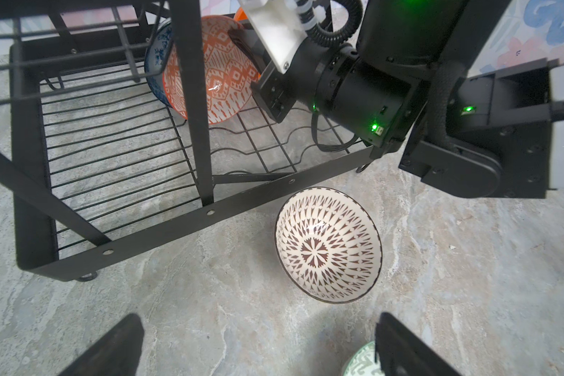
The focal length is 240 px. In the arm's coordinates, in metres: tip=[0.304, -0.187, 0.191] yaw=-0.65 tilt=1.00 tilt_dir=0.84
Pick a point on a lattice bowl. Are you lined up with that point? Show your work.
Lattice bowl: at (329, 245)
Where the gripper would land, going straight down: (236, 333)
Offset right in the image ≈ 0.108 m
Offset up in the image ≈ 0.086 m
Image right, in the arm's axes = (cos(yaw), sin(yaw)) = (cos(-0.65), sin(-0.65)) = (0.796, -0.605)
Image up, in the arm's axes = (-sin(yaw), cos(yaw)) = (0.605, 0.796)
Move = offset right × image right + offset up × image up = 0.108 × (0.796, -0.605) + 0.086 × (0.605, 0.796) = (0.138, 0.003) m
New position = tip + move = (0.304, -0.187) + (0.138, 0.003) = (0.442, -0.184) m
Length of the move = √(0.138² + 0.003²) = 0.138 m
Lined up (within 0.02 m)? 0.138 ≥ 0.02, so no
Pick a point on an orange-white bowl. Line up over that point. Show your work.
Orange-white bowl: at (230, 79)
Where the gripper would land, going straight down: (236, 333)
Offset right in the image ≈ -0.021 m
Offset up in the image ≈ 0.256 m
Image right, in the arm's axes = (cos(yaw), sin(yaw)) = (cos(-0.65), sin(-0.65)) = (0.796, -0.605)
Image up, in the arm's axes = (-sin(yaw), cos(yaw)) = (0.605, 0.796)
Move = offset right × image right + offset up × image up = -0.021 × (0.796, -0.605) + 0.256 × (0.605, 0.796) = (0.138, 0.216) m
New position = tip + move = (0.304, -0.187) + (0.138, 0.216) = (0.442, 0.029) m
Length of the move = √(0.138² + 0.216²) = 0.256 m
Lined up already (within 0.02 m)? 0.256 ≥ 0.02, so no
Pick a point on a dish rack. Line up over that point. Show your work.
Dish rack: at (152, 233)
Where the gripper would land, going straight down: (236, 333)
Offset right in the image ≈ -0.086 m
Offset up in the image ≈ 0.078 m
Image right, in the arm's axes = (cos(yaw), sin(yaw)) = (cos(-0.65), sin(-0.65)) = (0.796, -0.605)
Image up, in the arm's axes = (-sin(yaw), cos(yaw)) = (0.605, 0.796)
Move = offset right × image right + offset up × image up = -0.086 × (0.796, -0.605) + 0.078 × (0.605, 0.796) = (-0.021, 0.114) m
New position = tip + move = (0.304, -0.187) + (-0.021, 0.114) = (0.283, -0.073) m
Length of the move = √((-0.021)² + 0.114²) = 0.116 m
Lined up already (within 0.02 m)? 0.116 ≥ 0.02, so no
